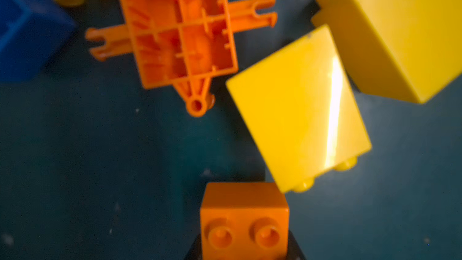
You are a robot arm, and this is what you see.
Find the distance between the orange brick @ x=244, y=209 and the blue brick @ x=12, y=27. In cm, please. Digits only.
9

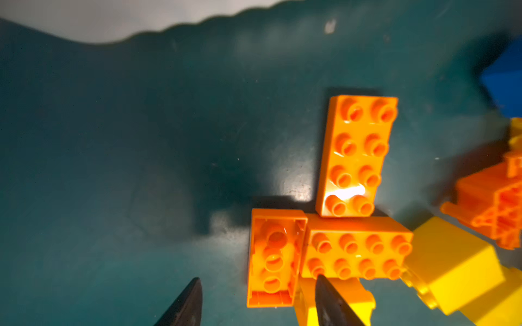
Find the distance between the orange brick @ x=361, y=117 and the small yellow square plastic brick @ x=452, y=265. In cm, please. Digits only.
10

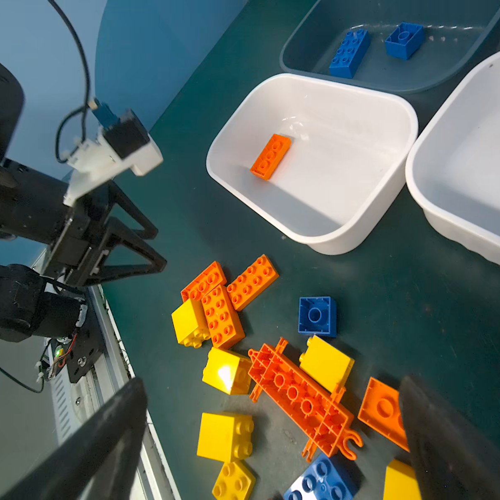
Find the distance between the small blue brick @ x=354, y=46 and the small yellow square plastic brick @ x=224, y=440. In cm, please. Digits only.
47

